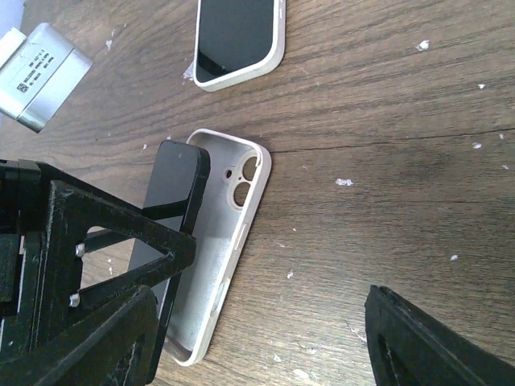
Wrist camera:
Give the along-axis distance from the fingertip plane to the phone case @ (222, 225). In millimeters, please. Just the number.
113
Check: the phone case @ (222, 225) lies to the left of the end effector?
yes
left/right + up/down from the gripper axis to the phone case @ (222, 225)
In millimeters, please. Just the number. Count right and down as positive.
-26, 39
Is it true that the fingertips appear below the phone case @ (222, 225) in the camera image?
yes
